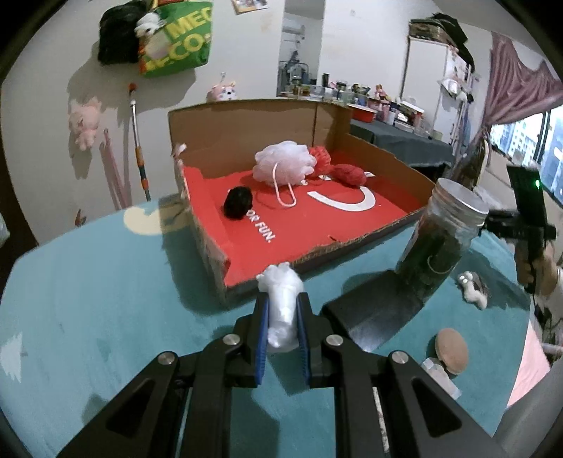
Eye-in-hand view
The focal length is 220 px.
Q: Which way in the image should the tan puff be dragged so it ends up nearer the black pompom, right or left?
1: right
2: left
A: 2
Q: If depth is the z coordinate along the optical axis, pointing away from the lens, is the depth of the tan puff lower than that of the pink bath pouf?
1: no
2: yes
A: 2
Q: In normalised coordinates running from -1 at the right edge to +1 at the left edge, is the tan puff's horizontal coordinate positive or negative?
1: positive
2: negative
A: 2
